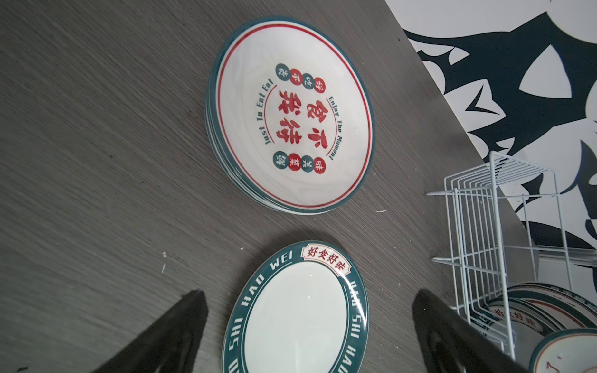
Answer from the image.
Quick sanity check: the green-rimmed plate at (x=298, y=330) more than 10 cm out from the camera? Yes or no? Yes.
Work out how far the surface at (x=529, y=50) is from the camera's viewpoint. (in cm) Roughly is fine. Approximately 38 cm.
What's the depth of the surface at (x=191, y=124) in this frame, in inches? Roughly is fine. It's about 9 in away.
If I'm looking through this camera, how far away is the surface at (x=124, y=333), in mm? Maybe 179 mm.
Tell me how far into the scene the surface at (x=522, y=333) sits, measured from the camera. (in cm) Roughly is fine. It's 33 cm away.
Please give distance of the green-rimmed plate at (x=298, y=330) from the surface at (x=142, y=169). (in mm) Straight line: 226 mm.
